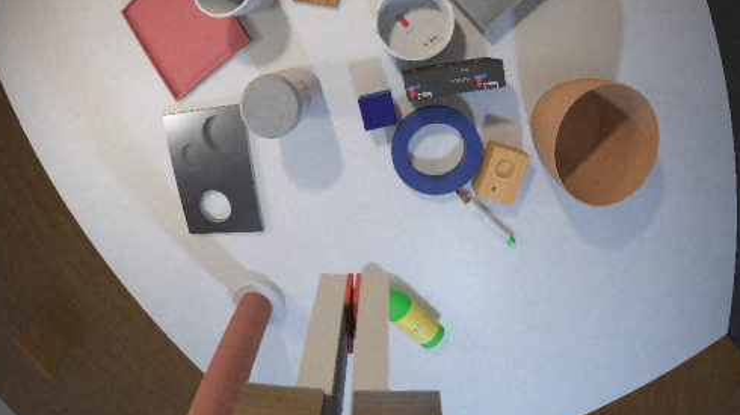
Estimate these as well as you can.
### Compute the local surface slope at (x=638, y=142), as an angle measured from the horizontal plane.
86 degrees

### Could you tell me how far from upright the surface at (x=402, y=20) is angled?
90 degrees

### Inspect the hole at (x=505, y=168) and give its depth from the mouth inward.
0.6 cm

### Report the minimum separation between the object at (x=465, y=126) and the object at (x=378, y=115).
0.6 cm

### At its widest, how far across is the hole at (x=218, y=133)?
5.1 cm

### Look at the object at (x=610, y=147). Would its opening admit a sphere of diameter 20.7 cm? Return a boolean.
false

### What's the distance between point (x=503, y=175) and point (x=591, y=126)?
15.3 cm

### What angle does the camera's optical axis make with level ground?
66 degrees

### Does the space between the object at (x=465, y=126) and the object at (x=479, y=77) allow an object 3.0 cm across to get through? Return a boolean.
false

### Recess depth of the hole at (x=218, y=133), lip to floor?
1.0 cm

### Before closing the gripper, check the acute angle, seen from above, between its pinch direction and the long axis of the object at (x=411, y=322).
47 degrees

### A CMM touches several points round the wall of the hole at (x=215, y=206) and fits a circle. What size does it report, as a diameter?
5.1 cm

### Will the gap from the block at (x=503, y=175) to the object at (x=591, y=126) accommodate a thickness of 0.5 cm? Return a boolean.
true

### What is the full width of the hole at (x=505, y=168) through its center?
2.5 cm

